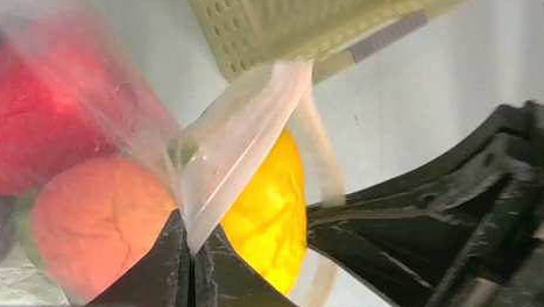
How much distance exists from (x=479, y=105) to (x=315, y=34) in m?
0.224

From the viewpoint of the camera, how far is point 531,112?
0.238 meters

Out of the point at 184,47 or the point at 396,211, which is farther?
the point at 184,47

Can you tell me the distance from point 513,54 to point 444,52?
109 mm

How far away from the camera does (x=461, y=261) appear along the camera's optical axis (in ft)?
0.755

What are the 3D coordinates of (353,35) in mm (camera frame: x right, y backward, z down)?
(68, -447, -102)

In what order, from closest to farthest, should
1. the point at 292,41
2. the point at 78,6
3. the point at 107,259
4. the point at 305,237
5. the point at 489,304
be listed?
the point at 107,259
the point at 489,304
the point at 305,237
the point at 78,6
the point at 292,41

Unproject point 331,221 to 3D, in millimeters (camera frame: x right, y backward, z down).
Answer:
(29, -264, 35)

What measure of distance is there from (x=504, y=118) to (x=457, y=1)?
8.85 inches

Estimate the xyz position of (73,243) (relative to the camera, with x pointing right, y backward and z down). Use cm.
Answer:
(-7.6, -18.4, 3.5)

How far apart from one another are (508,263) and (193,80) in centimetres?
25.2

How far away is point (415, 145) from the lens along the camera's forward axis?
52.0 cm

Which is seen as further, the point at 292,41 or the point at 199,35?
the point at 292,41

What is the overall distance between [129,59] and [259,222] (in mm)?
178

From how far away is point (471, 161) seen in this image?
0.227 meters

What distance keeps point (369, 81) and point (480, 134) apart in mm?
256

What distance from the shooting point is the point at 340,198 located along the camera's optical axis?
0.874 ft

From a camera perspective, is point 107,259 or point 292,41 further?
point 292,41

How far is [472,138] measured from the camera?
0.791ft

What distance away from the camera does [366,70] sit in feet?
1.584

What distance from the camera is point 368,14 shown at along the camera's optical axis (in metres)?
0.479

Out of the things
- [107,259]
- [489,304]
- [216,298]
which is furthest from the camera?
[489,304]

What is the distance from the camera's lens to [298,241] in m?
0.244
